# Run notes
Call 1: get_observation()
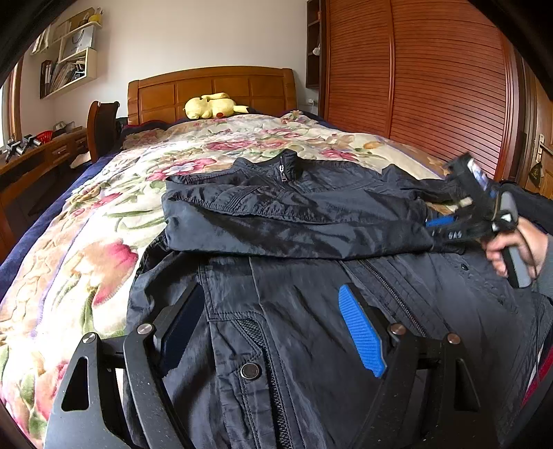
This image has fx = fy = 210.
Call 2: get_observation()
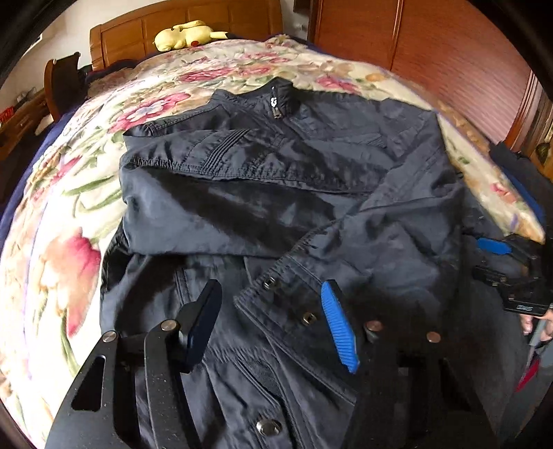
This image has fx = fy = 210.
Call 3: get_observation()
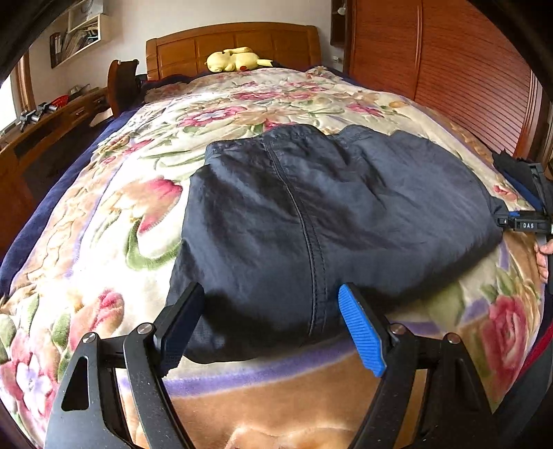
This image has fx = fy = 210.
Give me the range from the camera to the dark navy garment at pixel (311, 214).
The dark navy garment at pixel (311, 214) sits 16.6 cm from the camera.

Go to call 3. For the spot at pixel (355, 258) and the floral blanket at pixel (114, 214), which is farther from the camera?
Between the spot at pixel (355, 258) and the floral blanket at pixel (114, 214), the one lying at greater depth is the floral blanket at pixel (114, 214).

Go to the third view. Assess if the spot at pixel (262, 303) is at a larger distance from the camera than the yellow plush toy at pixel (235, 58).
No.

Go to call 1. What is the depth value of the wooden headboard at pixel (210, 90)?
Looking through the camera, the wooden headboard at pixel (210, 90) is about 135.8 cm away.

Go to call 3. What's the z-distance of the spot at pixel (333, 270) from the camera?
Relative to the camera, the spot at pixel (333, 270) sits at a depth of 12.6 cm.

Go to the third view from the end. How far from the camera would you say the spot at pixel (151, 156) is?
From where the picture was taken, the spot at pixel (151, 156) is about 73.6 cm away.

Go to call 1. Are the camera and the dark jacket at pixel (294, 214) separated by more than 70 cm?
No.

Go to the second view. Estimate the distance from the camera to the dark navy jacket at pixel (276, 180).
The dark navy jacket at pixel (276, 180) appears at a camera distance of 20.2 cm.

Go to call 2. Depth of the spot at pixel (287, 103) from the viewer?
The range from the camera to the spot at pixel (287, 103) is 31.4 cm.

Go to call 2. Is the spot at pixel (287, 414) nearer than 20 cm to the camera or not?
Yes.

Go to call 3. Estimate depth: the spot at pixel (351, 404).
Seen from the camera, the spot at pixel (351, 404) lies at a depth of 10.1 cm.

